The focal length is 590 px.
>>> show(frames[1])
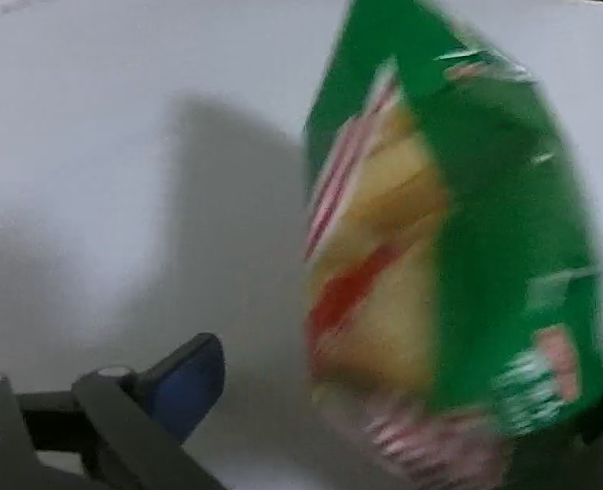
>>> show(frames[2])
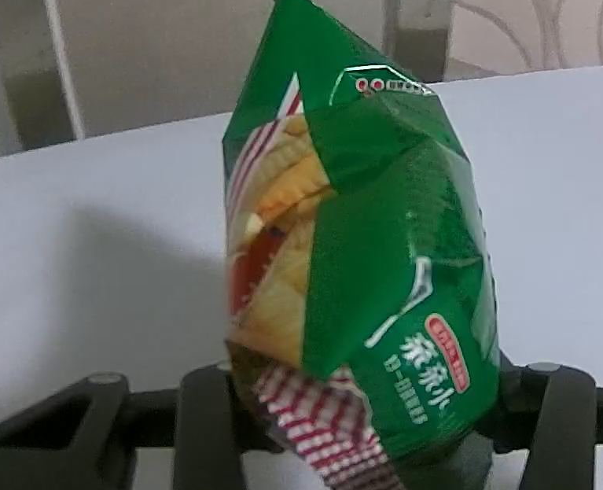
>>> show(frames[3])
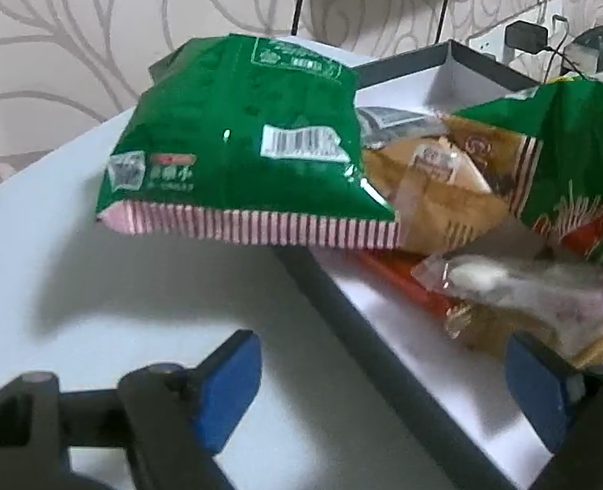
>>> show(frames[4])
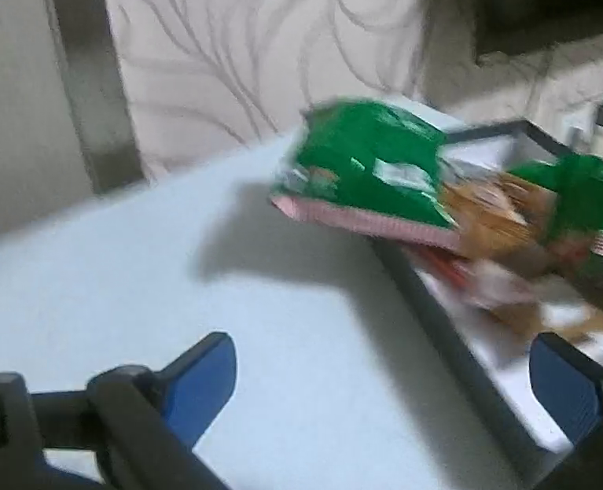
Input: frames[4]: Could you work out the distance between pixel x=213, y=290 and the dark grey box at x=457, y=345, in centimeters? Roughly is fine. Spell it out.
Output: Seventeen centimetres
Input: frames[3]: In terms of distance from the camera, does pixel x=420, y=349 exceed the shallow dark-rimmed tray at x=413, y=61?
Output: No
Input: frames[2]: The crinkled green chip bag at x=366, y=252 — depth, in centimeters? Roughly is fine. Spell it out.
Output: Nine centimetres
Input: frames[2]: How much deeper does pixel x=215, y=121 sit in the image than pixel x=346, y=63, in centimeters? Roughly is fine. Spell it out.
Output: Twenty-six centimetres
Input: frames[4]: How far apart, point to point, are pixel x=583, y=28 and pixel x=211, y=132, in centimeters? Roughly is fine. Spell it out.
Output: Fifty-eight centimetres
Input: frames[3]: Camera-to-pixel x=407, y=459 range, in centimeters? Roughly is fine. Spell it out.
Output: Nineteen centimetres
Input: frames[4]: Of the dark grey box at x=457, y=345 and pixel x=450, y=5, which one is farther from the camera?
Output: Pixel x=450, y=5
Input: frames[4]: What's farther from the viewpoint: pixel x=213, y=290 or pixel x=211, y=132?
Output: Pixel x=211, y=132
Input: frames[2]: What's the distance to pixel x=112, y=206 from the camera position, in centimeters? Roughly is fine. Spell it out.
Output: Thirty-two centimetres
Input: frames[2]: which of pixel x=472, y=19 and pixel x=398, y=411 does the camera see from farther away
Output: Pixel x=472, y=19
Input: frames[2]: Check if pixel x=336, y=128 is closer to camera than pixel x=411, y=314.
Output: No
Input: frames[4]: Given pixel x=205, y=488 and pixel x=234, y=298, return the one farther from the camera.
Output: Pixel x=234, y=298
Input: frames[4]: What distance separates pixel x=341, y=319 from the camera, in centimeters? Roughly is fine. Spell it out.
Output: Thirty-five centimetres
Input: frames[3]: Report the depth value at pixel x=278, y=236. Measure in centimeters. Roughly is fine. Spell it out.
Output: Twenty-one centimetres
